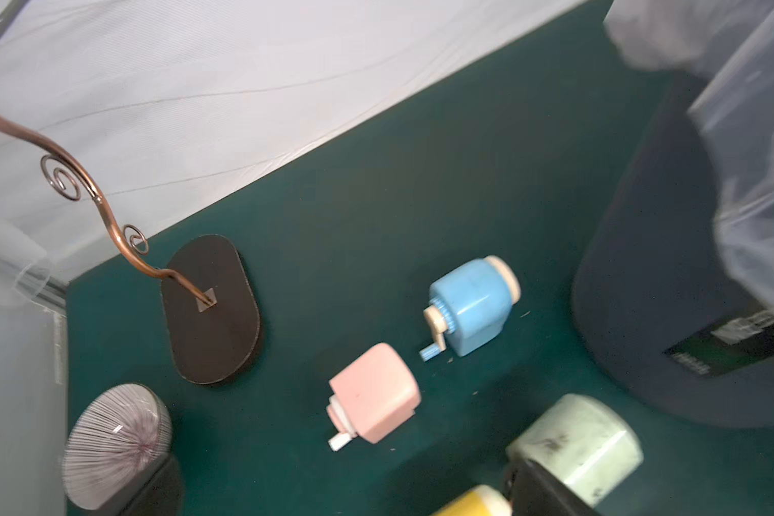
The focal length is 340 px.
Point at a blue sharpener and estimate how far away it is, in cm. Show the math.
Location: (474, 307)
Edge pixels: (430, 330), (516, 279)
Apparent size = sqrt((516 - 430)**2 + (330 - 279)**2) = 100 px
Actual size ~ 8.7 cm
Depth = focal length * actual size / apparent size = 340 * 8.7 / 100 = 29.6 cm
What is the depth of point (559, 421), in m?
0.244
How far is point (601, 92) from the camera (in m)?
0.469
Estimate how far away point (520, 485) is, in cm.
9.0
